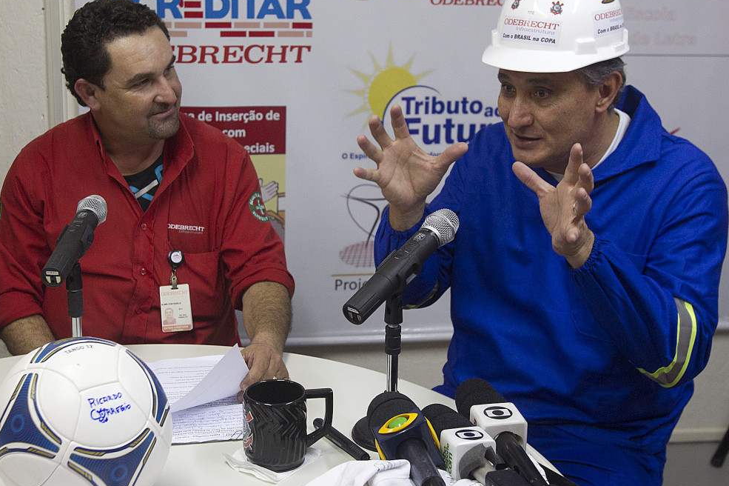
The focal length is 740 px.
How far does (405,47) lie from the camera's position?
2.60 metres

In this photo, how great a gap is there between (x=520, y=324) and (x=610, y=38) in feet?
2.21

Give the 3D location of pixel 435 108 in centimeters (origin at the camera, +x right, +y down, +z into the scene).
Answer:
(26, -49, 268)

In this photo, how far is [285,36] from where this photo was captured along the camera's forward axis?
2.52 metres

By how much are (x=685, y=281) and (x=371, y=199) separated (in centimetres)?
138

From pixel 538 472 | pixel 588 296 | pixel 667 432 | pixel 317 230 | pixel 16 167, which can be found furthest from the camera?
pixel 317 230

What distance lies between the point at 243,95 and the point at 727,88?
1.78 metres

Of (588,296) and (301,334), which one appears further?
(301,334)

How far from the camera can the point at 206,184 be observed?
2.07 m

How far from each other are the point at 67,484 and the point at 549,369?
110 centimetres

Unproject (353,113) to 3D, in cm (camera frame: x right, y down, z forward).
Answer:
(-4, -46, 263)

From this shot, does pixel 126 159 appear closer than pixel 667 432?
No

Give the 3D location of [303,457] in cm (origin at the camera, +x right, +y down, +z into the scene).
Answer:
(-10, 35, 123)

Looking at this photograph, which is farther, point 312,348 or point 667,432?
point 312,348

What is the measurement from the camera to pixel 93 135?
2036 millimetres

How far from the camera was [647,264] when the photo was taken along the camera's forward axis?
5.18ft

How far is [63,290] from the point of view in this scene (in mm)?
1976

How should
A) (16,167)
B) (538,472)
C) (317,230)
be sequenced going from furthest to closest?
1. (317,230)
2. (16,167)
3. (538,472)

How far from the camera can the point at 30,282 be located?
1.97 meters

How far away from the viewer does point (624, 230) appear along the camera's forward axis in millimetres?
1653

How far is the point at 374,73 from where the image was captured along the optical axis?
103 inches

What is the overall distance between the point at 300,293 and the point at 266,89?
75cm

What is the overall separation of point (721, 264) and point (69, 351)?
129 centimetres
